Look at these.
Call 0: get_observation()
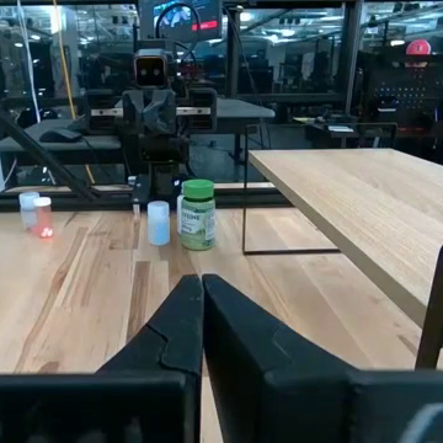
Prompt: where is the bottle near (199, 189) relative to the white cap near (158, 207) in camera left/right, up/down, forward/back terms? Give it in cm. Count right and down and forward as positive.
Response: [+5.9, -2.4, -3.6]

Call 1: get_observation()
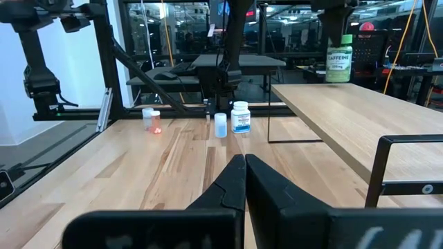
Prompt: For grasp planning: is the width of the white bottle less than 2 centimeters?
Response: No.

